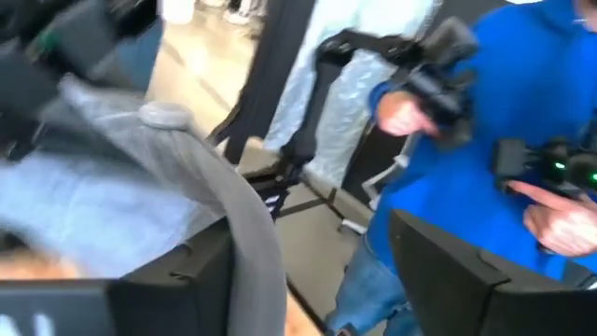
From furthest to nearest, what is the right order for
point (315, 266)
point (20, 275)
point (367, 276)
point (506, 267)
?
point (315, 266)
point (367, 276)
point (20, 275)
point (506, 267)

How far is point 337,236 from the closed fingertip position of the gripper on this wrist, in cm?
216.0

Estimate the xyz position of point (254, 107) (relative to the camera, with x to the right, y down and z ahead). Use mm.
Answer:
(-97, -131, 632)

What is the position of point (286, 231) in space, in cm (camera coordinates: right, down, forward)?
(-9.3, 40.9, 204.5)

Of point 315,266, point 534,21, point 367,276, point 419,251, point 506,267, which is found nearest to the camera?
point 506,267

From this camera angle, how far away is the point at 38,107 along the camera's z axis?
11.8 centimetres

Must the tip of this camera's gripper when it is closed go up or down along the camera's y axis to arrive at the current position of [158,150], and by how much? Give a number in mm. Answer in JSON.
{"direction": "up", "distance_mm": 26}

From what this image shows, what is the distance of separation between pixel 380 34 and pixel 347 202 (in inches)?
53.42

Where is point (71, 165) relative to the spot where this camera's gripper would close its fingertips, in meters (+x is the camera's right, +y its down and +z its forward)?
(-0.121, -0.021, 0.036)

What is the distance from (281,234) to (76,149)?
189.7 centimetres

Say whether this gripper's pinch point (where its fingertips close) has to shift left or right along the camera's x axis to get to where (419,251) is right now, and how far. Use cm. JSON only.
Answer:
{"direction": "right", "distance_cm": 2.4}

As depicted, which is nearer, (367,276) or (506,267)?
(506,267)

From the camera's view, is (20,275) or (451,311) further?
(20,275)

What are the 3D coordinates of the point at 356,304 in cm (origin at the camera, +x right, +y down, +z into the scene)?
(15.5, 36.9, 82.8)

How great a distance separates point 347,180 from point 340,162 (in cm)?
16.5

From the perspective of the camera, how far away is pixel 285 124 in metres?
2.725

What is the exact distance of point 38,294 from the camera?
0.109 ft

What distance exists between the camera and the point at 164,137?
0.322 feet

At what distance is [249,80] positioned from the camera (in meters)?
0.603

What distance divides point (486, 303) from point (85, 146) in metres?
0.160

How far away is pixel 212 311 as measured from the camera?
0.220 ft

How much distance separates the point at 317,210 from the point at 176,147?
232.9cm

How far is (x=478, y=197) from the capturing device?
617 millimetres

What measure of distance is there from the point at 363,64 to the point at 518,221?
195.2cm

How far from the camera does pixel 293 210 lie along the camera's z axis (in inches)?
89.80

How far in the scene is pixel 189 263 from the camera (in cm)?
6.4
